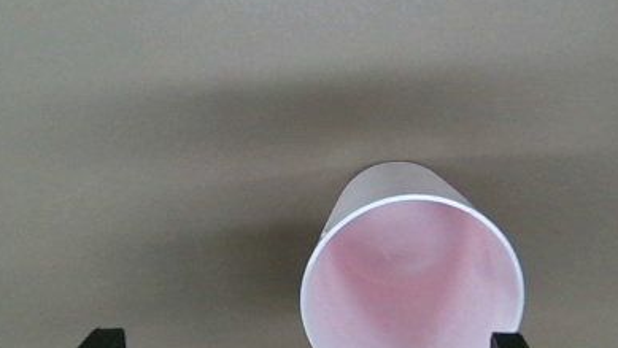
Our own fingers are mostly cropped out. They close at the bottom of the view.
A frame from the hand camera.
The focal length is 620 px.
How far should I advance the hand so its fingertips are level with the pink cup (inches)? Roughly is fine. Just the number.
=> 5
You're trying to reach the pink cup. Move left or right?
=> right
